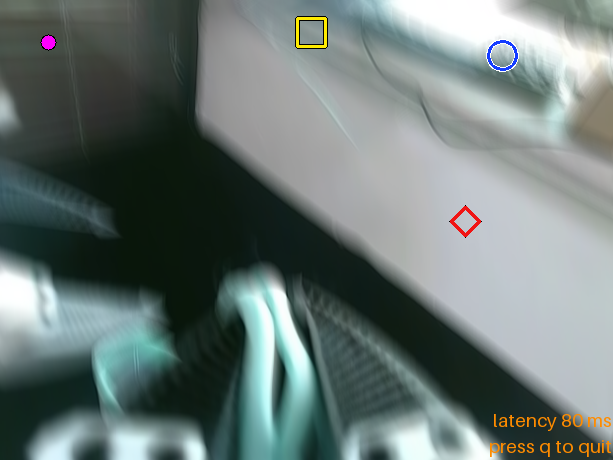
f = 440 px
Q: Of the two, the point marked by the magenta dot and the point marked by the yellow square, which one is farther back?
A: the point marked by the magenta dot
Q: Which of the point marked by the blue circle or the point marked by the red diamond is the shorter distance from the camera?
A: the point marked by the blue circle
